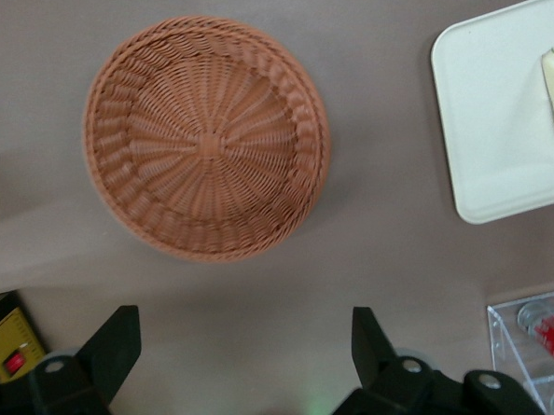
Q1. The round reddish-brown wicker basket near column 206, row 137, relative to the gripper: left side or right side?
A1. Left

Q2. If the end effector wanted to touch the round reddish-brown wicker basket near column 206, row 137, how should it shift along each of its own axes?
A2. 0.075 metres to the left / 0.076 metres up / 0.320 metres forward

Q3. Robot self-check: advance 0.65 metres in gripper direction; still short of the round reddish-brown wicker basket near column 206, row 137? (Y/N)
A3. N

